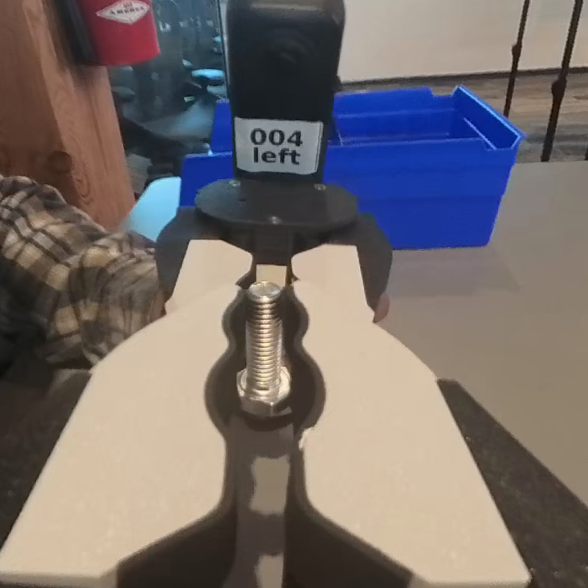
the spot at [176, 338] camera distance (cm)	10.3
the spot at [19, 558] vs the spot at [352, 391] closest	spot at [19, 558]
real distance the spot at [132, 136] to the spot at [81, 111] (cm)	170.7
